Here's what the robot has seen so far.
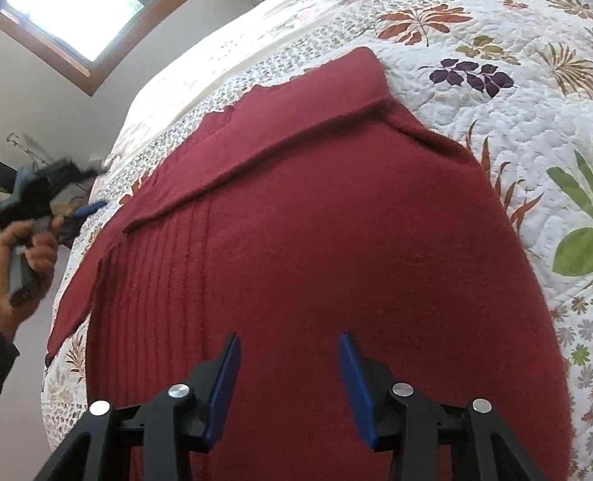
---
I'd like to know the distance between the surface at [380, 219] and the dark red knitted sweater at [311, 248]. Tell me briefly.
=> Somewhere around 2.0 inches.
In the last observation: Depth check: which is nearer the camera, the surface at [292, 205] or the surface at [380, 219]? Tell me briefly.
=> The nearer one is the surface at [380, 219].
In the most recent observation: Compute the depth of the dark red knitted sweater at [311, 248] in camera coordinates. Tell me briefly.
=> Somewhere near 7.5 inches.
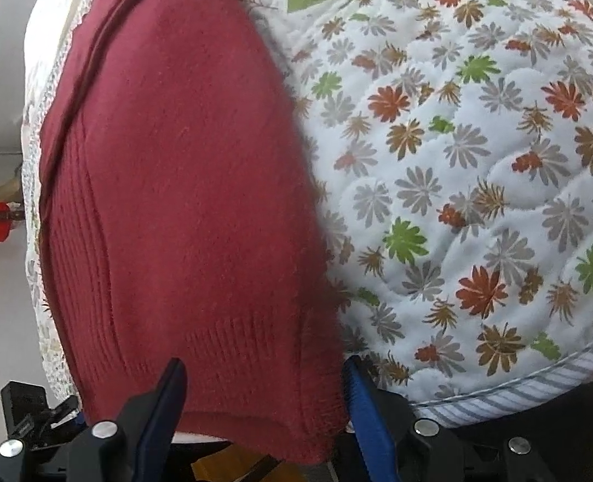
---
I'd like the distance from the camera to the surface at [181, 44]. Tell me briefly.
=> Its depth is about 6.5 inches.
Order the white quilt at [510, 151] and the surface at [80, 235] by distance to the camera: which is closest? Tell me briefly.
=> It looks like the white quilt at [510, 151] is nearer.
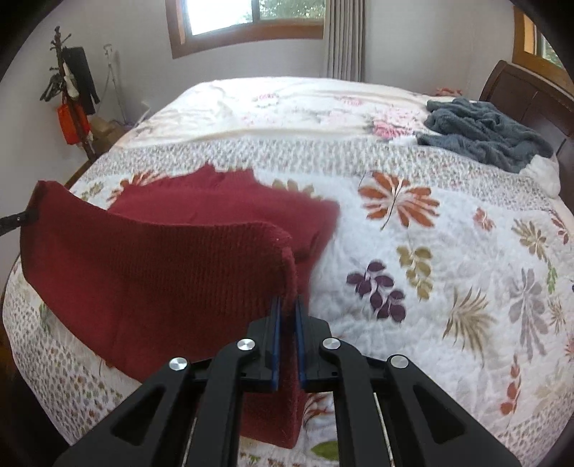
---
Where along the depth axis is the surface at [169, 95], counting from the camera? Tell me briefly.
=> It's about 62.7 inches away.
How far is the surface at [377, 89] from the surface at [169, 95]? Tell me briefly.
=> Best guess: 76.3 inches.
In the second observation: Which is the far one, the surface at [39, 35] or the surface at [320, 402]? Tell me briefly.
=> The surface at [39, 35], it's more distant.
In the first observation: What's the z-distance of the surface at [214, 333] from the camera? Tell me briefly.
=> Roughly 7.8 inches.
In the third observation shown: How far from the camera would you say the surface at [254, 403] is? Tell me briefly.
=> I'd say 4.8 inches.
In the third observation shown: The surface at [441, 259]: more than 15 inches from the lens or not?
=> Nope
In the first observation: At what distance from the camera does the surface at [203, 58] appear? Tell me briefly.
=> Close to 32.5 inches.
